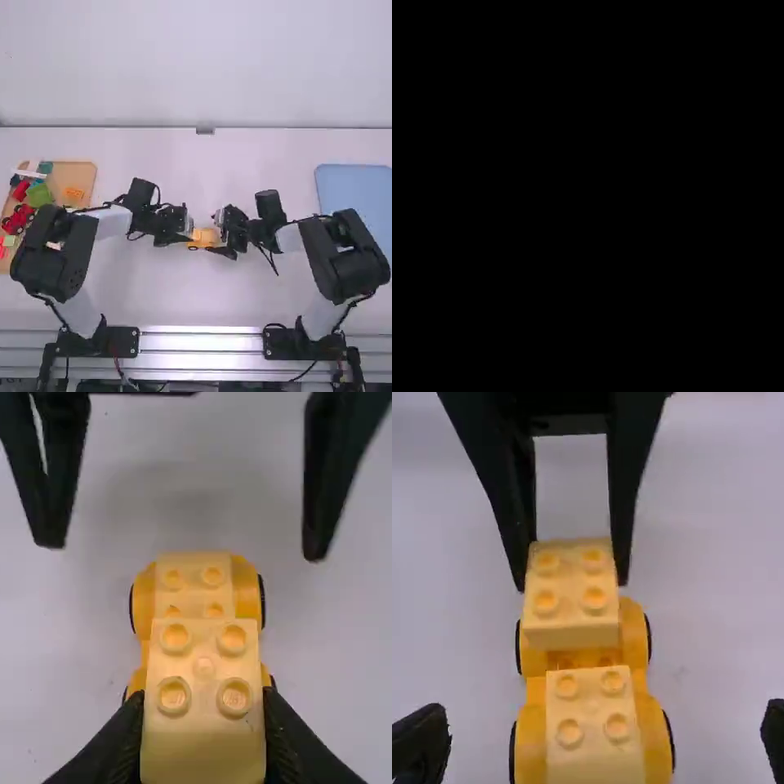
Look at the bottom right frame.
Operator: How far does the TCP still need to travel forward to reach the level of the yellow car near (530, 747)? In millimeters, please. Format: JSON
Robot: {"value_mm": 10}
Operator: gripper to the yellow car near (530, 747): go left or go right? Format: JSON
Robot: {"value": "left"}
